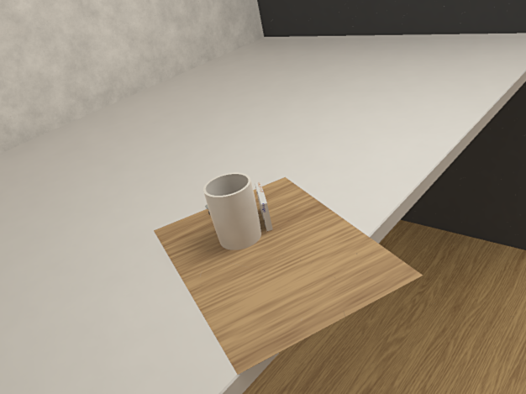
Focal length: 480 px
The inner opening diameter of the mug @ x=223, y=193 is 6.3 cm.
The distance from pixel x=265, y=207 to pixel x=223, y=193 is 6.9 cm.
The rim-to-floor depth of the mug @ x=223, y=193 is 8.7 cm.
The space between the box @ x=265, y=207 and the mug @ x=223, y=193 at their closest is 0.7 cm.
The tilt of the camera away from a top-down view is 61 degrees.
